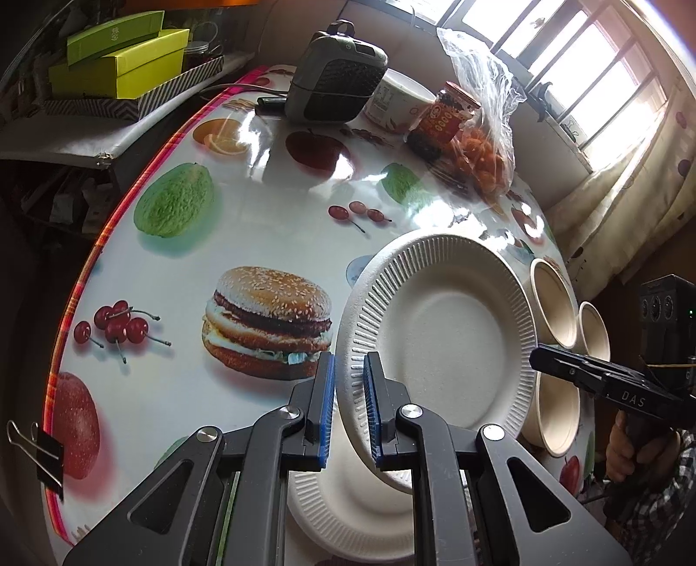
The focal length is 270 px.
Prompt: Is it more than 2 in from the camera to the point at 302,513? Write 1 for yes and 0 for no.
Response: 1

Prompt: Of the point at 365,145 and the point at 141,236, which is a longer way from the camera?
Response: point at 365,145

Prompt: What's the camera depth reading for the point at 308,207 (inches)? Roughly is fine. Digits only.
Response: 10

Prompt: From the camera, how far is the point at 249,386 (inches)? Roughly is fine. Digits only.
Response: 6

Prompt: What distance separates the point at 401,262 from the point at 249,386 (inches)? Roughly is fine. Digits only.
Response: 5

